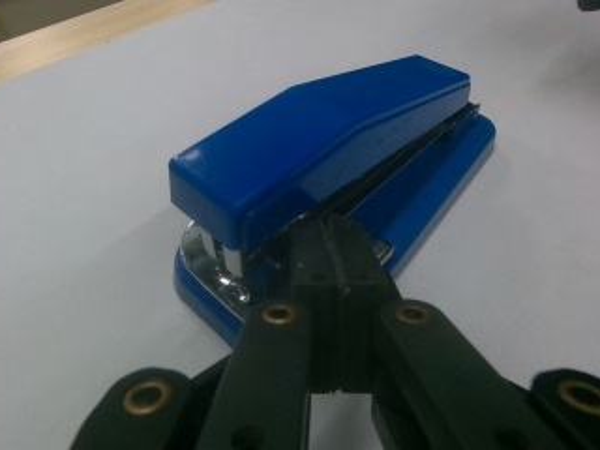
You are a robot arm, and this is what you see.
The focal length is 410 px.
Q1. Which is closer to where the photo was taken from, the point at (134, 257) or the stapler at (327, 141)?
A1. stapler at (327, 141)

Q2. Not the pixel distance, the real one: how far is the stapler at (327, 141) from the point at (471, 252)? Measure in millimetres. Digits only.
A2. 76

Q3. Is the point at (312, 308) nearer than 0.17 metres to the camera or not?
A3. Yes.

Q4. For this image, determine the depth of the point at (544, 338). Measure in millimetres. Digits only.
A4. 121

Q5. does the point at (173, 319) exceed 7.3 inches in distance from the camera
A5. No.

